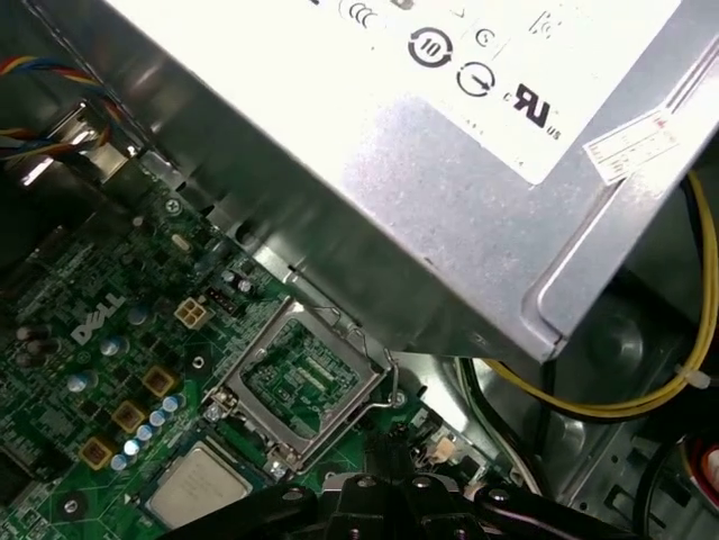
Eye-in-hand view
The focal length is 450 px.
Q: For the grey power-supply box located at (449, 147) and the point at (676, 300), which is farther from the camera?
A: point at (676, 300)
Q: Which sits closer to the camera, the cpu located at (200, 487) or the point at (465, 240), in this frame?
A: point at (465, 240)
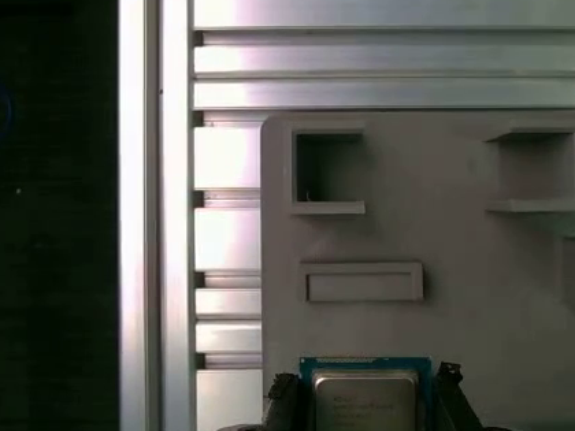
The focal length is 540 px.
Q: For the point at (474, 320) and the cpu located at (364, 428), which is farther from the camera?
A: point at (474, 320)
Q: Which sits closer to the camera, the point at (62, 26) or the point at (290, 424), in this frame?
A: point at (290, 424)
